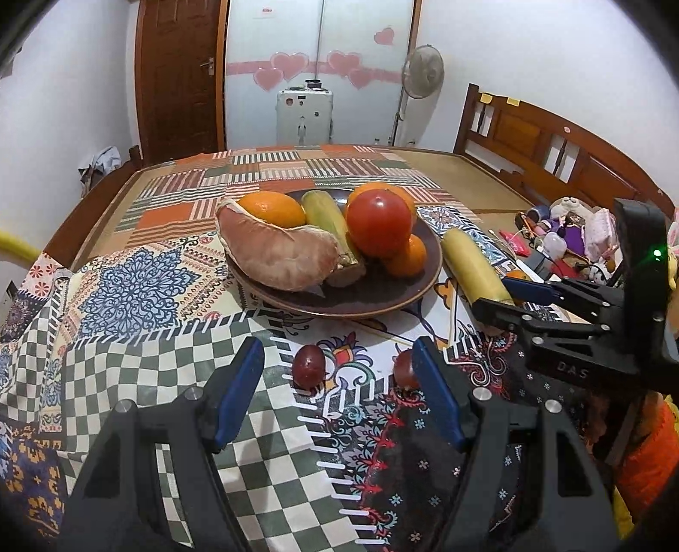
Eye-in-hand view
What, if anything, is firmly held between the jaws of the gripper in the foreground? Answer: The foreground gripper is not firmly holding anything between its jaws.
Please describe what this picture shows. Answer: The picture shows a plate of fruit and vegetables on a patterned patchwork cloth in a bedroom, with black and blue gripper jaws in the foreground and another gripper at the right.
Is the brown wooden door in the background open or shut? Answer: The brown wooden door is shut.
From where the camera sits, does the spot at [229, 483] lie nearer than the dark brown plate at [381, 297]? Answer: yes
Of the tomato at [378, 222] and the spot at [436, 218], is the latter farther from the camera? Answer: yes
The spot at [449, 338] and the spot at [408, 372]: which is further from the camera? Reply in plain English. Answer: I think the spot at [449, 338].
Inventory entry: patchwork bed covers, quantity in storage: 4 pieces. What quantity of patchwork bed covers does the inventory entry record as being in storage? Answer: 4 pieces
